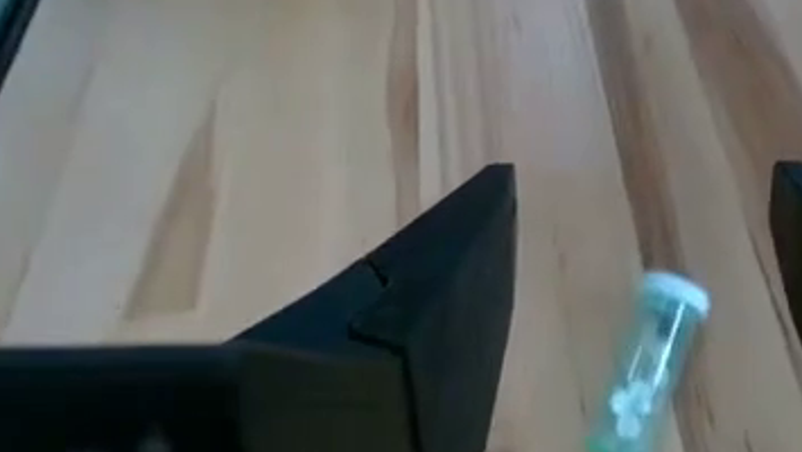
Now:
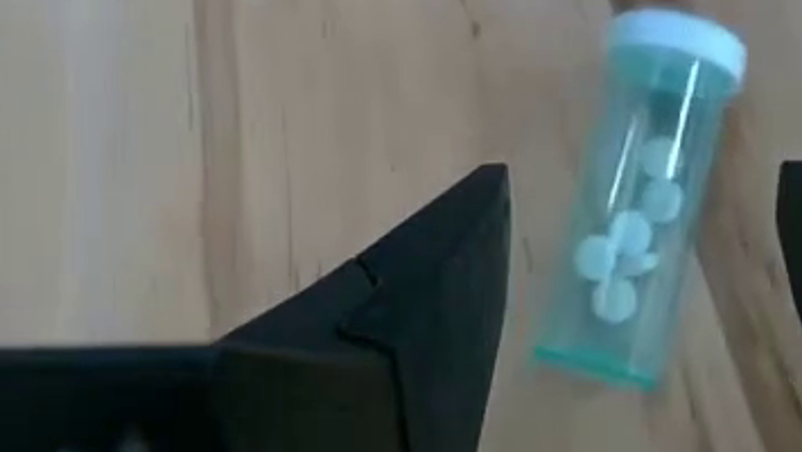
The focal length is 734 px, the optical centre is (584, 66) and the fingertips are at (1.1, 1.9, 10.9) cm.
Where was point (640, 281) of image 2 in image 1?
[643, 418]
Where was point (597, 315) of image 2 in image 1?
[618, 433]
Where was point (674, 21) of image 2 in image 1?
[674, 279]
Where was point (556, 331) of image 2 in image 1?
[596, 439]
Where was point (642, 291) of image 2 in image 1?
[643, 423]
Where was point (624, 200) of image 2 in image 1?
[638, 374]
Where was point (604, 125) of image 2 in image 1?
[631, 328]
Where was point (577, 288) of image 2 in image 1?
[609, 418]
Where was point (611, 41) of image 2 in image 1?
[638, 281]
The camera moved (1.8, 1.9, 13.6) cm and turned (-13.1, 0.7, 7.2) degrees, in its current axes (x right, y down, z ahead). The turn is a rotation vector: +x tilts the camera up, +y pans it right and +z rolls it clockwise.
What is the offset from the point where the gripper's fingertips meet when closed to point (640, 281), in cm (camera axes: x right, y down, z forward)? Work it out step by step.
Match in image 1: (643, 418)
Lens distortion: small
With the camera's turn undone = (643, 418) rotated by (13.1, -0.7, -7.2) degrees = (660, 221)
Shift in y = 221 - 281 = -60 px
Pixels from centre = 221 - 66 = 155 px
Depth = (focal length * move down - pixels from centre * move ahead) / shift = (734 * 1.9 - 155 * 13.6) / (-60) = (1394.6 - 2108) / (-60) = -713.4 / (-60) = 11.9 cm
Right of the camera = (x - centre x) * depth / focal length = (640 - 584) * 11.9 / 734 = 0.9 cm
Down from the camera = (y - centre y) * depth / focal length = (281 - 66) * 11.9 / 734 = 3.5 cm
Offset = (right, down, depth) - fingertips = (0.9, 3.5, 11.9) - (1.1, 1.9, 10.9) = (-0.2, 1.6, 1.0) cm
Between the fingers? no
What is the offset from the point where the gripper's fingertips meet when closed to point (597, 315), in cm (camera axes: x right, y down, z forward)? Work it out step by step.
Match in image 1: (618, 433)
Lens distortion: too large to triangulate
Estimated depth ≈ 12.7 cm
Right of the camera = (x - centre x) * depth / focal length = (597 - 584) * 12.7 / 734 = 0.2 cm
Down from the camera = (y - centre y) * depth / focal length = (315 - 66) * 12.7 / 734 = 4.3 cm
Offset = (right, down, depth) - fingertips = (0.2, 4.3, 12.7) - (1.1, 1.9, 10.9) = (-0.9, 2.4, 1.8) cm
Between the fingers? no
